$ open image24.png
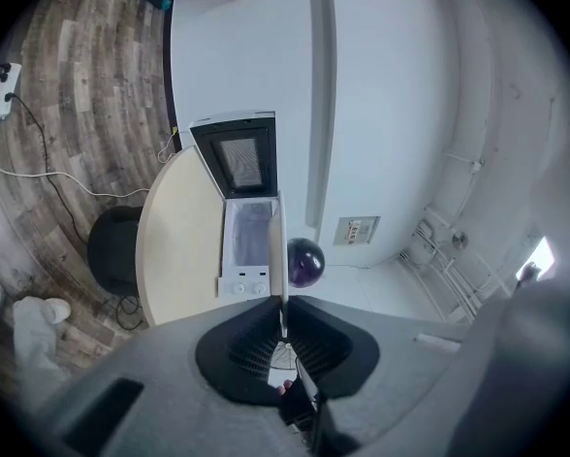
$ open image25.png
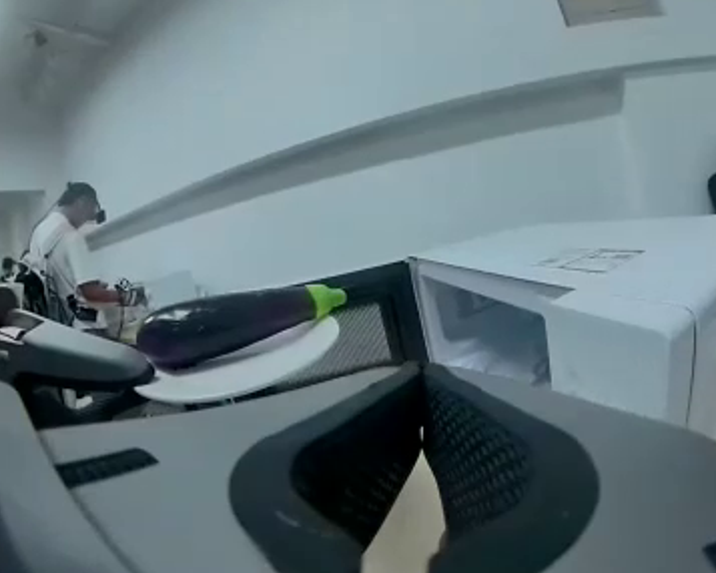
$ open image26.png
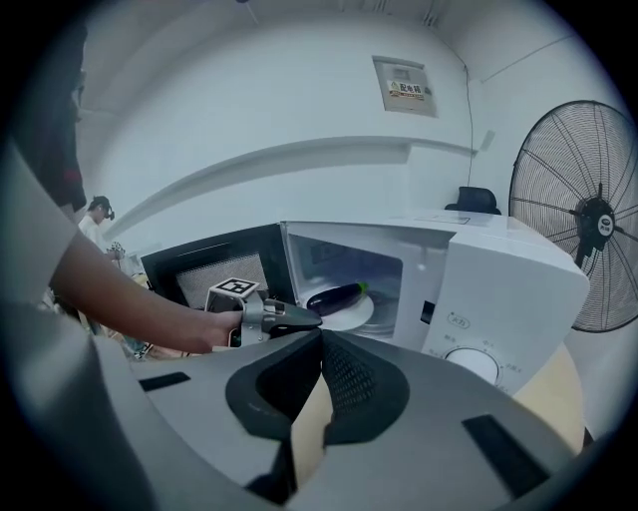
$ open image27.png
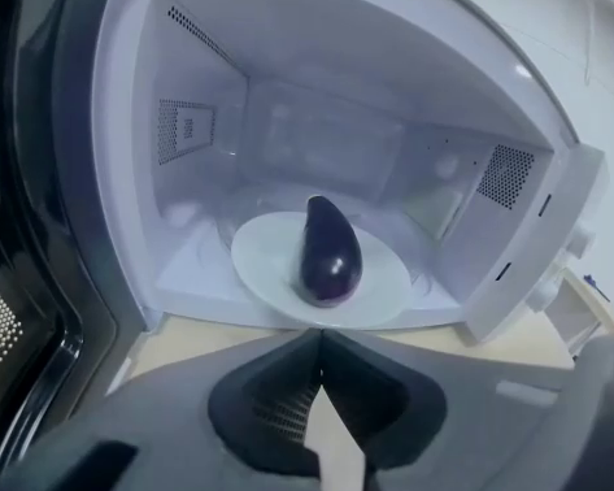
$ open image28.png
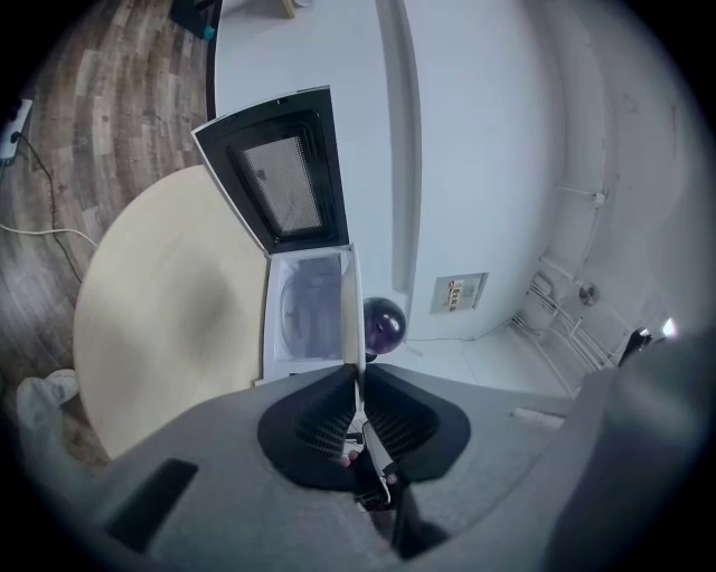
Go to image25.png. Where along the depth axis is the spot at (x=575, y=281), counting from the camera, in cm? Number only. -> 18.5
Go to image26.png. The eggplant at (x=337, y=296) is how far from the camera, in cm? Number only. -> 30.7
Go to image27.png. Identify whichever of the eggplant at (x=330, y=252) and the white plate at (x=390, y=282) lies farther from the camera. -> white plate
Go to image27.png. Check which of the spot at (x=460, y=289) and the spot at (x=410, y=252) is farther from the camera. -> spot at (x=410, y=252)
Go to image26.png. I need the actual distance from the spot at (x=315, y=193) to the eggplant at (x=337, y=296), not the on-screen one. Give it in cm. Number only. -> 96.7
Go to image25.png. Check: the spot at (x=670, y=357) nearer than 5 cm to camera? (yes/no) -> no
